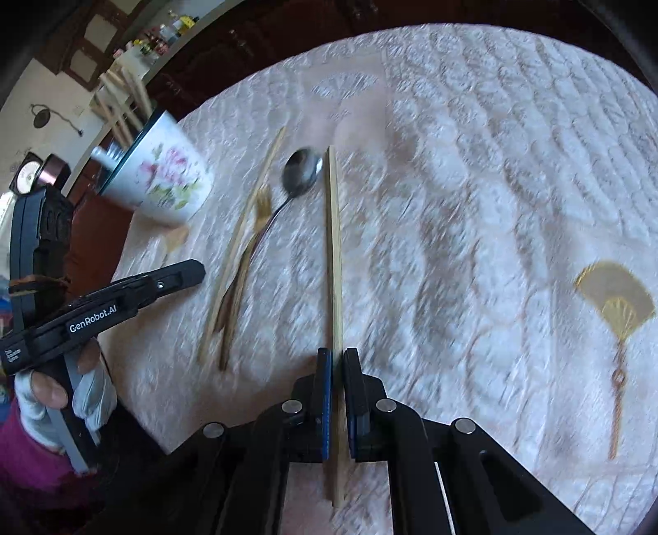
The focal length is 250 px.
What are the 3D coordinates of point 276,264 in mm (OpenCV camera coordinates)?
(-36, -19, 166)

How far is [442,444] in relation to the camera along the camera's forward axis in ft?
0.205

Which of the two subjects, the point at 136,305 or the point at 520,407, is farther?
the point at 136,305

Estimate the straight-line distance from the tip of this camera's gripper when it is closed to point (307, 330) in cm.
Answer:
2.3

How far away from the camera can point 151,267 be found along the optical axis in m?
0.253

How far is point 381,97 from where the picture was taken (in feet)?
0.572

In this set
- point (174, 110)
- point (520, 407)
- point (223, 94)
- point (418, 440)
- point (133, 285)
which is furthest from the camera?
point (174, 110)

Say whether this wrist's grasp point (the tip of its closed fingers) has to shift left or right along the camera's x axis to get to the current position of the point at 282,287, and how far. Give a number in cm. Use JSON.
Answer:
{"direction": "left", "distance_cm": 3.2}

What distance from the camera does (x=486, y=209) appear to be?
114 mm

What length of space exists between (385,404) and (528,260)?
97 mm

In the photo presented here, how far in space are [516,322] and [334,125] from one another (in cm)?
20.7

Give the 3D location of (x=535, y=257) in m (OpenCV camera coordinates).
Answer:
(0.101, -0.018, 0.095)

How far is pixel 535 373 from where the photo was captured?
0.081 meters

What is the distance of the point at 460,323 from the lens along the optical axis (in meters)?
0.104

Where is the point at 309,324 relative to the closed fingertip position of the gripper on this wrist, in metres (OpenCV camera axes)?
(-0.013, -0.019, 0.011)

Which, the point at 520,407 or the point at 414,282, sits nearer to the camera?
the point at 520,407

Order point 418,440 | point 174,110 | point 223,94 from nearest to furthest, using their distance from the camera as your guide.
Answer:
point 418,440
point 223,94
point 174,110

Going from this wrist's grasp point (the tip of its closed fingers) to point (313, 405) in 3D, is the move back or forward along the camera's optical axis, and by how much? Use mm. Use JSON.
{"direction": "back", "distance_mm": 48}

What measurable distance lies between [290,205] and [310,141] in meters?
0.073

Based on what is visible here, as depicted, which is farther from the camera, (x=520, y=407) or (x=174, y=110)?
(x=174, y=110)

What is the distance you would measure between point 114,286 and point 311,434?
0.439 feet

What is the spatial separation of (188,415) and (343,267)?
0.160 meters

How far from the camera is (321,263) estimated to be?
0.151 m

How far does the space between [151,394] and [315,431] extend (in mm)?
207

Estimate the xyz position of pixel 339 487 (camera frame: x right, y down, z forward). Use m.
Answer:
(0.004, 0.098, 0.101)

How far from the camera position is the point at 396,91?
16.8 cm

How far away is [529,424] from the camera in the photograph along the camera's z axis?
0.245 ft
